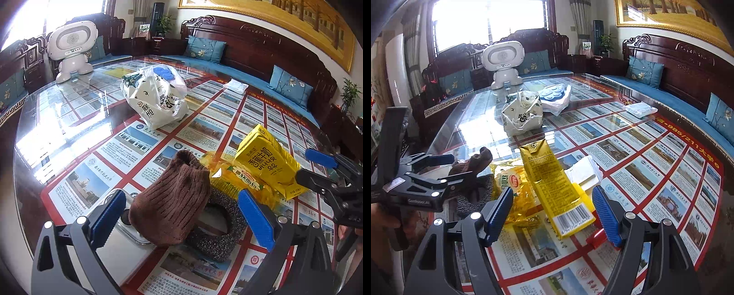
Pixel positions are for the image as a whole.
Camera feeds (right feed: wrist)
**is the surface at (x=489, y=198) further away than 100mm from cam**
yes

**Work out how far the yellow carton at (x=552, y=181) is from the flat white packet at (x=641, y=108).**
419mm

**Range to the surface at (x=545, y=54)?**
1569mm

**The flat white packet at (x=641, y=108) and the surface at (x=474, y=115): which is further from the camera?**
the surface at (x=474, y=115)

**Please tell me the depth of the yellow carton at (x=552, y=181) as seen from the camera.**
147mm

**Which is the more distant of the surface at (x=668, y=112) and the surface at (x=663, y=204)?**
the surface at (x=668, y=112)

